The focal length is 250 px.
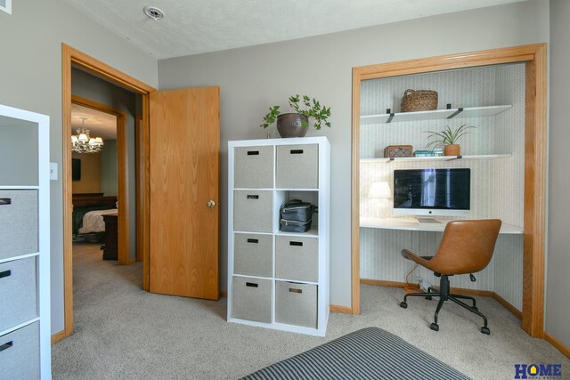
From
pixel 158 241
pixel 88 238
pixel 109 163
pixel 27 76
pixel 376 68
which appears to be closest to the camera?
pixel 27 76

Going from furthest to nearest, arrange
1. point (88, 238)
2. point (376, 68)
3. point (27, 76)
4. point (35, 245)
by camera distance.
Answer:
point (88, 238) > point (376, 68) > point (27, 76) > point (35, 245)

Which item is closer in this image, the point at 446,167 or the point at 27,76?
the point at 27,76

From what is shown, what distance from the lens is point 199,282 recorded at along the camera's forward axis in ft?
8.03

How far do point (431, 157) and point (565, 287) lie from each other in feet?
4.30

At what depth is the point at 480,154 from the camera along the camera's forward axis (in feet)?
8.46

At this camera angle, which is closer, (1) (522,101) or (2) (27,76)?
(2) (27,76)

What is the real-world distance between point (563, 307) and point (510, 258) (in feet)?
2.44

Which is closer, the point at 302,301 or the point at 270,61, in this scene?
the point at 302,301

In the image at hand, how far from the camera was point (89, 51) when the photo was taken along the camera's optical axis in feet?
6.57

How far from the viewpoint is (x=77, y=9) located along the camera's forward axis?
6.25 ft

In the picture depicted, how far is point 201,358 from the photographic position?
1.60 metres

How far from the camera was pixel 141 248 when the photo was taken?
3.67 metres

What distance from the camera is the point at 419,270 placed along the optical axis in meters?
2.77

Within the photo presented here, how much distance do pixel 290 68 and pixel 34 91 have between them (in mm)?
1901

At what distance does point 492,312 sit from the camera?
7.28ft

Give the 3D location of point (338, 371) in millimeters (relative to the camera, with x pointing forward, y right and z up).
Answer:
(838, 181, -612)

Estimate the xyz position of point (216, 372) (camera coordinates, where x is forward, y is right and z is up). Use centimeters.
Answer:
(148, -40, -108)

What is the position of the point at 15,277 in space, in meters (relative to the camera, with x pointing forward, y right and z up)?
(1.11, -1.20, -0.39)

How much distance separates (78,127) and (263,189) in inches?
250

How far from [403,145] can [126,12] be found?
2744mm

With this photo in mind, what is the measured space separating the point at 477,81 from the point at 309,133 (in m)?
1.89

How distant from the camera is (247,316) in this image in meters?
2.01
